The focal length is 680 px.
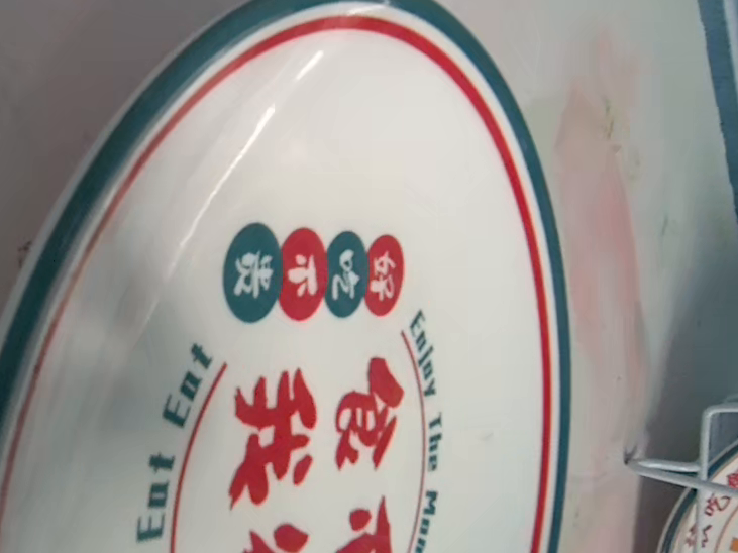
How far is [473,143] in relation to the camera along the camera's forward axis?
19.6 cm

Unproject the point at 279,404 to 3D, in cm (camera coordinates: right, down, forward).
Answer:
(-1.9, 2.6, 14.8)

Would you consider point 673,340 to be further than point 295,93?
Yes

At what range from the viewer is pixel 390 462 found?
0.191m

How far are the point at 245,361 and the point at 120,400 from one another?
33mm

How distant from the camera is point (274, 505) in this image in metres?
0.148

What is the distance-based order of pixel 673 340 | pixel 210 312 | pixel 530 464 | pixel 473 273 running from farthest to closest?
pixel 673 340, pixel 530 464, pixel 473 273, pixel 210 312

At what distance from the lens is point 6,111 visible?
9.3cm

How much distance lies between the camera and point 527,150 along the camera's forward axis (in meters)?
0.218

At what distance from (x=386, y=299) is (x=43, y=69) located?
0.350 feet

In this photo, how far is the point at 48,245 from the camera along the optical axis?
3.28 inches

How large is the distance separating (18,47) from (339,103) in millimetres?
73

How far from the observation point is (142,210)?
107 mm

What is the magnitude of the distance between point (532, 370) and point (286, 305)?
0.123 metres

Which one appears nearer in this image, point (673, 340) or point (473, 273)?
point (473, 273)

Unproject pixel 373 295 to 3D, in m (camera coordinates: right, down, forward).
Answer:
(-0.001, 0.005, 0.178)

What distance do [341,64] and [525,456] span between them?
0.501 feet

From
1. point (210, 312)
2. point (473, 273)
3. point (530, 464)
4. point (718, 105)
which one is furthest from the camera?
point (718, 105)

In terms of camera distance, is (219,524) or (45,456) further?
(219,524)

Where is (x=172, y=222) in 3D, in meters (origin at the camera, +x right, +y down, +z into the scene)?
(-0.034, -0.009, 0.116)

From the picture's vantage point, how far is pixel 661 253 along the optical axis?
43.6 centimetres

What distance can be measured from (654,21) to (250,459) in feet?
1.081

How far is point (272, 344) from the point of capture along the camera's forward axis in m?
0.145
